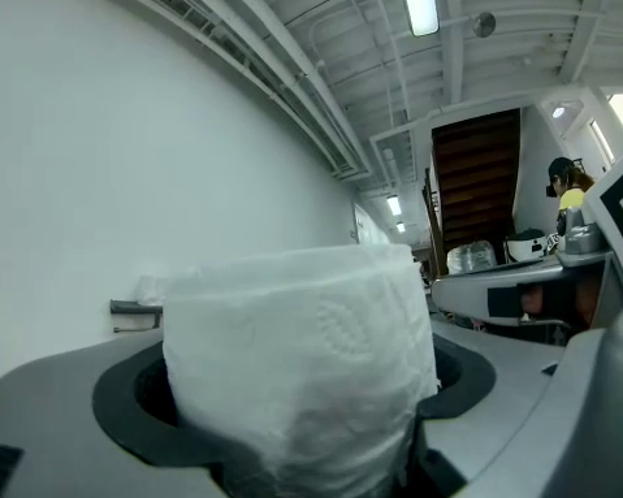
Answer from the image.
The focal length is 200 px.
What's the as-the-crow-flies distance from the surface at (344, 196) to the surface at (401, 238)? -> About 3.36 m
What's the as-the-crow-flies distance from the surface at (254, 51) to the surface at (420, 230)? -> About 5.41 m
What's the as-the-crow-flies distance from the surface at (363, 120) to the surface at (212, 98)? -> About 1.73 m
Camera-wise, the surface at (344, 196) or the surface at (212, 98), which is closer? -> The surface at (212, 98)
